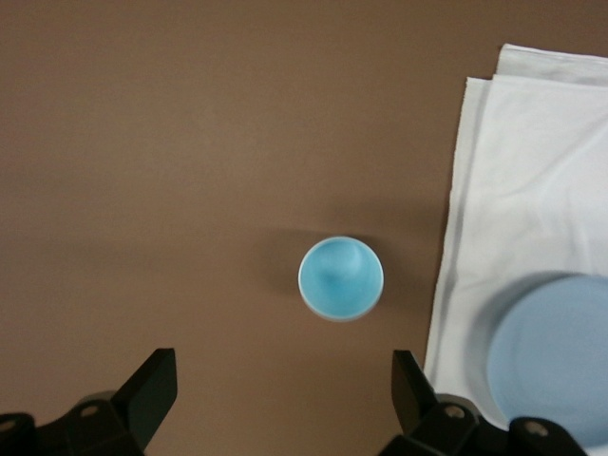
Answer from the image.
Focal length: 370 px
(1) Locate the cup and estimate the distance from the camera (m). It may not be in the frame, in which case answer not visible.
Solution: (341, 278), 0.401 m
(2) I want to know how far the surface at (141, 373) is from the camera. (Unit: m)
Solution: I'd say 0.127 m.
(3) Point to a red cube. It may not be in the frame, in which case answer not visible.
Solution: not visible
